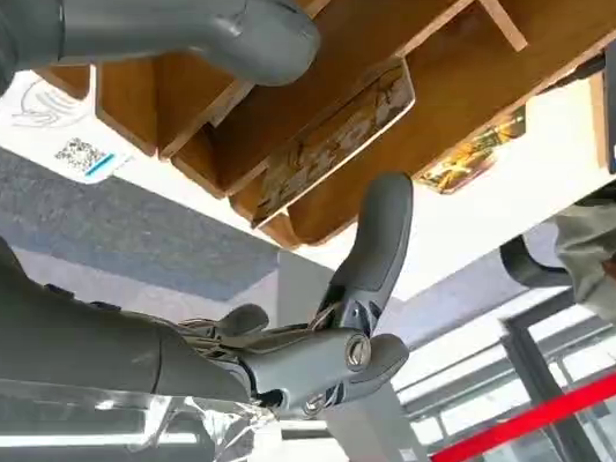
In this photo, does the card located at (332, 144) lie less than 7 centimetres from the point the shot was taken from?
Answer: no
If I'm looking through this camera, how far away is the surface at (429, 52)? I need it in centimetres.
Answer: 17.3 centimetres
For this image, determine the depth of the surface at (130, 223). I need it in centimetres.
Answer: 154.4 centimetres
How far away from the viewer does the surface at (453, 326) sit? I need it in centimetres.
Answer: 328.9 centimetres
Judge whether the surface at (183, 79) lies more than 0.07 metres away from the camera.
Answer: yes
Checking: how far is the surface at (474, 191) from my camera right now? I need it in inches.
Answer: 18.4 inches
